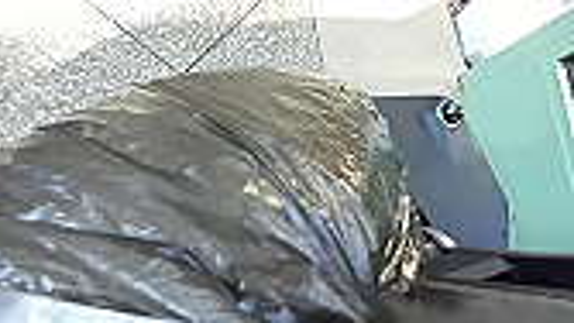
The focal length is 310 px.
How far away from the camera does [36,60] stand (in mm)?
695

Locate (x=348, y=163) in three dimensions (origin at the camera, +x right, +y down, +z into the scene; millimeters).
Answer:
(30, 1, 150)

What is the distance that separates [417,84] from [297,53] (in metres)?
0.415

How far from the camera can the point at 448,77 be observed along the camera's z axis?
1.083 metres

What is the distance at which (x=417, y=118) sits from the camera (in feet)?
1.968

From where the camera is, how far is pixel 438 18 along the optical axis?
113.7 centimetres

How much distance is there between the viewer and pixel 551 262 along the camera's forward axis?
25.2 centimetres

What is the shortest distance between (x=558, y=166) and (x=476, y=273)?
0.640 meters

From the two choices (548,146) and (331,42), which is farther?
(331,42)

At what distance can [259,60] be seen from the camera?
868 millimetres

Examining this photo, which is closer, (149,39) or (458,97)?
(149,39)

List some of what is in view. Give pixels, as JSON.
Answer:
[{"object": "bag", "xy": [211, 190]}]

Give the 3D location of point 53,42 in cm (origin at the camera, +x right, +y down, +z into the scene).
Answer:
(-53.9, -27.4, 71.6)

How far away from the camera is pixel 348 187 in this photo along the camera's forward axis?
0.456 ft

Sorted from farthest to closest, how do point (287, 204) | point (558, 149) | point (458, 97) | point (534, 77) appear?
point (458, 97) → point (534, 77) → point (558, 149) → point (287, 204)

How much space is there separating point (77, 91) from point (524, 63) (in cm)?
111.3

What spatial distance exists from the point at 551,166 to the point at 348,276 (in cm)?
80.2

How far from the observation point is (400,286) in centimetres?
15.1
